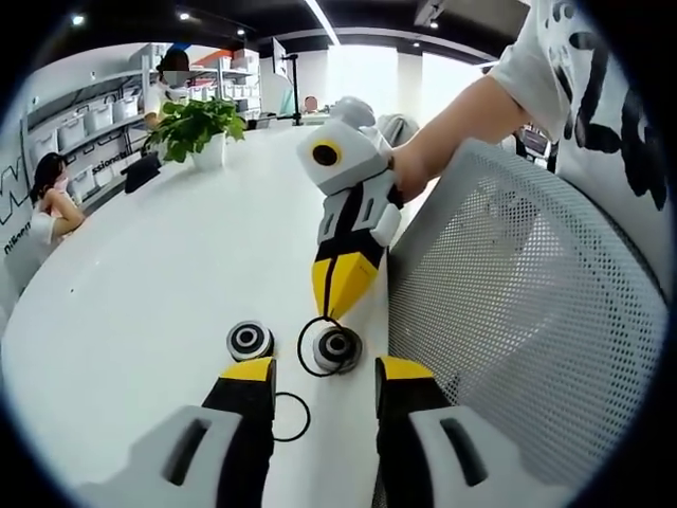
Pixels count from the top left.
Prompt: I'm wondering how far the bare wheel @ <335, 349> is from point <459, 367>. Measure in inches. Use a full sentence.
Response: The 3D distance between point <459, 367> and the bare wheel @ <335, 349> comes to 4.2 inches.

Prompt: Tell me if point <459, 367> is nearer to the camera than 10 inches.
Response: Yep

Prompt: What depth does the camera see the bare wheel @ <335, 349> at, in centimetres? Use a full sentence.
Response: The bare wheel @ <335, 349> is at a depth of 17.6 centimetres.

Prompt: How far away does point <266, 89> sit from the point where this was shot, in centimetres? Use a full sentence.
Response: Seen from the camera, point <266, 89> lies at a depth of 347.0 centimetres.

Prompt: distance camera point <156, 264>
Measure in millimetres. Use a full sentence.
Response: The camera is separated from point <156, 264> by 286 millimetres.

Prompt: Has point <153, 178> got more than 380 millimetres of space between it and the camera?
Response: Yep

